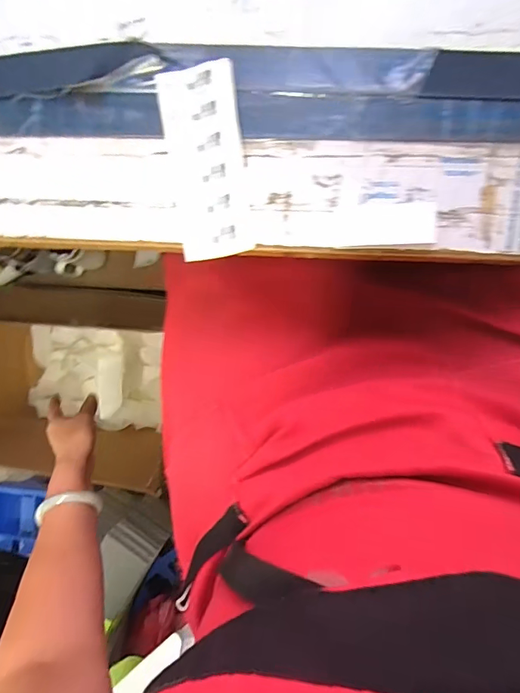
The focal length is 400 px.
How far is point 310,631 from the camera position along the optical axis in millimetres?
203

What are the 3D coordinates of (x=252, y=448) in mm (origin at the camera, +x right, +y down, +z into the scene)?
(-6, 88, 343)

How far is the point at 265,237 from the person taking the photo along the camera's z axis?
1.100 feet

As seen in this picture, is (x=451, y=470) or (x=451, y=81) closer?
(x=451, y=470)

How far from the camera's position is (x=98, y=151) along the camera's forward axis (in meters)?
0.350

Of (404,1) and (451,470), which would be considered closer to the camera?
(451,470)

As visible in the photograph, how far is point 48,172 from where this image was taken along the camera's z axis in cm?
35.7

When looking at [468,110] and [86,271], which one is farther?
[86,271]

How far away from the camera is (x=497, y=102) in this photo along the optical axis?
1.044ft

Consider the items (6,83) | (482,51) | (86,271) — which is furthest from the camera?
(86,271)

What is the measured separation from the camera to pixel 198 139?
0.331 m

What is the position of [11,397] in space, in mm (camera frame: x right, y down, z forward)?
(-634, 130, 1020)

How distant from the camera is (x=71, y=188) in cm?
35.9

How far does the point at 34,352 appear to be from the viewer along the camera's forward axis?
1127mm

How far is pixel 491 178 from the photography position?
1.048 ft

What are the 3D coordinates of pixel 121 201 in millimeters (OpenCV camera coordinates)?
(-122, -128, 354)

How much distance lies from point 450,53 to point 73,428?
0.554 m

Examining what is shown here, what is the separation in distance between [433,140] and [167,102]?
22.0cm

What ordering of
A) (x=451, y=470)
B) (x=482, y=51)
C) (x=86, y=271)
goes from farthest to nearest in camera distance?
(x=86, y=271) > (x=482, y=51) > (x=451, y=470)

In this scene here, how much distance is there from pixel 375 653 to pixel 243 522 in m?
0.143

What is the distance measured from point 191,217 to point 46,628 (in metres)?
0.365

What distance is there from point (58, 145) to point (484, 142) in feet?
1.182

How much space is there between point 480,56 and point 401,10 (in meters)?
0.077
